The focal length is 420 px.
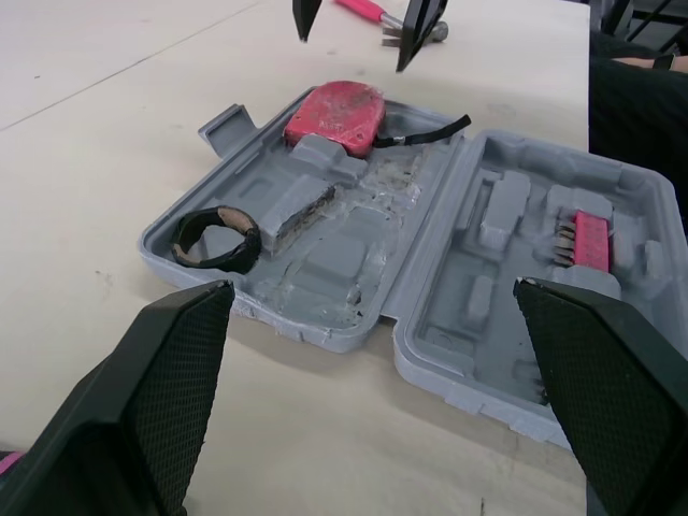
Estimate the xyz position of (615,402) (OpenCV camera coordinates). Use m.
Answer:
(0.044, 0.023, 0.067)

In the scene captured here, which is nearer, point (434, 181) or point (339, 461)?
point (339, 461)

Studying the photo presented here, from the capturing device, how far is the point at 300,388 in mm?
178

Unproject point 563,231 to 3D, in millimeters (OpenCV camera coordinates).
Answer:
(121, -15, 228)

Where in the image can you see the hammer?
(363,10)

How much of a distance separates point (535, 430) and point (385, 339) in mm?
69

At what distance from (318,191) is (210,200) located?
6.1cm

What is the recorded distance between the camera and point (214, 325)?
0.299 feet

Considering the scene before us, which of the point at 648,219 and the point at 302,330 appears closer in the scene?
the point at 302,330

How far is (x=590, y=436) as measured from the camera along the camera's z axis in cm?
7.4

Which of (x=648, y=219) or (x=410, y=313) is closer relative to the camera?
(x=410, y=313)

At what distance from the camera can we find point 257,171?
264mm

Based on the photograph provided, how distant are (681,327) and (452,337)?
10.1 cm

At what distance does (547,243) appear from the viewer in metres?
0.227

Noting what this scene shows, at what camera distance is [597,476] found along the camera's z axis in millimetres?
72

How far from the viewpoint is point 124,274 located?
0.724 ft

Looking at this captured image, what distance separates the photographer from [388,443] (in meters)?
0.163

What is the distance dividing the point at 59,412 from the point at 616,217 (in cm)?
27.5
